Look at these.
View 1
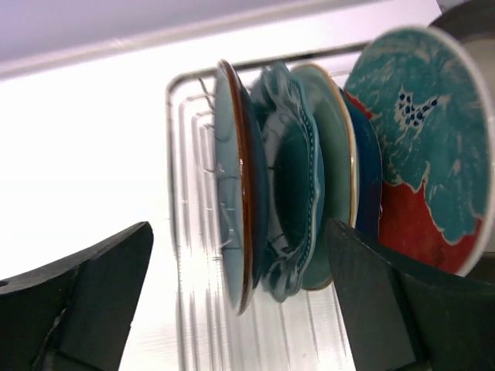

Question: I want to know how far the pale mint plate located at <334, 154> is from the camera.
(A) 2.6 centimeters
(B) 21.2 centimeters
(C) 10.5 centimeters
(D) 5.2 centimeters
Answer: B

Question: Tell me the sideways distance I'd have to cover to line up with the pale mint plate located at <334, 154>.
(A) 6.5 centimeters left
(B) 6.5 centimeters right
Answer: B

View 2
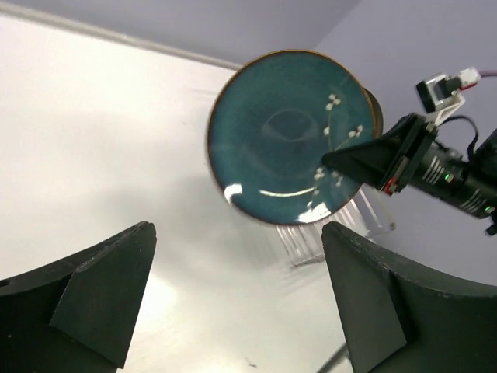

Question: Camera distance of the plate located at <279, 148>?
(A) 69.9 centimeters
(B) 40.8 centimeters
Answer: B

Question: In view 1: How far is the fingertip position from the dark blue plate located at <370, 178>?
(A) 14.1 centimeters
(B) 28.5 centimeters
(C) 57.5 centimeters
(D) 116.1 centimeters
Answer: A

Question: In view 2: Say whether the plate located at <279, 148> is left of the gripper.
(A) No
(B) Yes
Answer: A

